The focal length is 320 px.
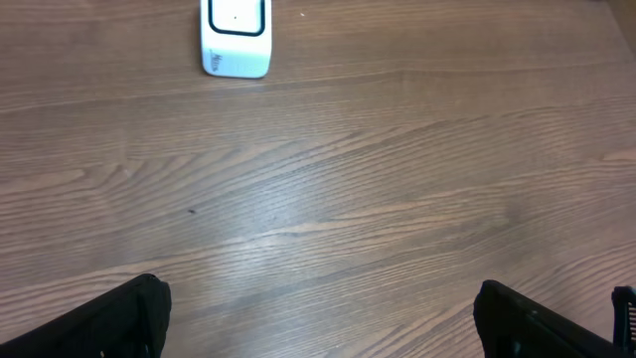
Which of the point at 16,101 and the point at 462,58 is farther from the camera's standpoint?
the point at 462,58

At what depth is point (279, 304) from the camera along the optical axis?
40.6 centimetres

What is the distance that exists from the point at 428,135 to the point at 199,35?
390 millimetres

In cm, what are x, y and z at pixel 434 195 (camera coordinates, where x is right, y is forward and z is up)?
(18.3, 51.1, -2.4)

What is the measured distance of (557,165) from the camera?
1.981 feet

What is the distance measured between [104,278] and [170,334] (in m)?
0.097

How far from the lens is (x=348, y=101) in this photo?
0.511 metres

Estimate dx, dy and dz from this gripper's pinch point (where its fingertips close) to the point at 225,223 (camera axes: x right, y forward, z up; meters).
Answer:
(-0.120, 0.318, -0.021)

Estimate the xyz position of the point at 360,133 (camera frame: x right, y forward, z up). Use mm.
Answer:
(63, 502, 72)

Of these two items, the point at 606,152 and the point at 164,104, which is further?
the point at 606,152

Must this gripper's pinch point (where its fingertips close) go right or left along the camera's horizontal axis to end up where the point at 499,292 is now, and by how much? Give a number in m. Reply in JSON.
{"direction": "right", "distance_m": 0.049}

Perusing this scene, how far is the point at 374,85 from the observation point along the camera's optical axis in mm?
534

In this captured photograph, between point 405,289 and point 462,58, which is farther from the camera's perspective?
point 462,58

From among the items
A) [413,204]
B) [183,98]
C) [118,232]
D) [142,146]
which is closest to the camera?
[118,232]

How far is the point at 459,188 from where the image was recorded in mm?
527

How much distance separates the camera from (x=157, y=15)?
461mm

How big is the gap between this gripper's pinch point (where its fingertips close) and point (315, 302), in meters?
0.347

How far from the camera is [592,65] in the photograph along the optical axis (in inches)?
28.14

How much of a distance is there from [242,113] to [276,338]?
0.300 m

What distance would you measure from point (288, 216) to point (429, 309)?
0.797 feet

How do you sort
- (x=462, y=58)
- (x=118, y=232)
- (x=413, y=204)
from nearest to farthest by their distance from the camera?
1. (x=118, y=232)
2. (x=413, y=204)
3. (x=462, y=58)

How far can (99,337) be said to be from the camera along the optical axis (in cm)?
7.0

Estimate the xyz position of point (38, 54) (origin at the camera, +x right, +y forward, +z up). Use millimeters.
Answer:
(-355, 404, 159)

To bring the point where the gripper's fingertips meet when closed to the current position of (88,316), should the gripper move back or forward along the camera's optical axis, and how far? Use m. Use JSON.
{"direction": "back", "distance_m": 0.028}

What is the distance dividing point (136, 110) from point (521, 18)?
77.0 cm

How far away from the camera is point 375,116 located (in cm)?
51.8

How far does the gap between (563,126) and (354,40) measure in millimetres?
456
